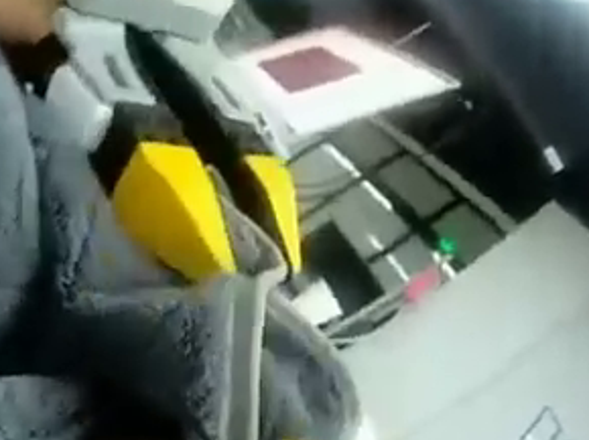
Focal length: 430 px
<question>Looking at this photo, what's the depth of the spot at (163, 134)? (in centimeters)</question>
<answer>That's 14 cm.</answer>
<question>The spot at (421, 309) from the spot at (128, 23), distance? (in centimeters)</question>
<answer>~273 cm</answer>
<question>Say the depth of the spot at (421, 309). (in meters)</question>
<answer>Its depth is about 2.66 m.</answer>
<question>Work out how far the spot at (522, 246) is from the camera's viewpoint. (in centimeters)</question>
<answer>Estimated at 263 cm.</answer>
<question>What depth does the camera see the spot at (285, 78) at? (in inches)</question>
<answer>23 in or so.</answer>
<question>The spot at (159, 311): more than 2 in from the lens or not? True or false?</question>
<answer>True</answer>
